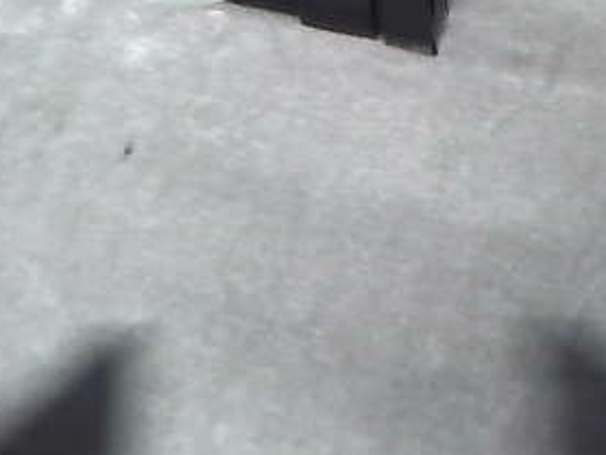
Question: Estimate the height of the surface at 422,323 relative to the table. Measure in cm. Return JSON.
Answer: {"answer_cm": 0.0}

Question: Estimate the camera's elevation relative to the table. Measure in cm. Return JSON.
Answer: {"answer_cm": 25.0}

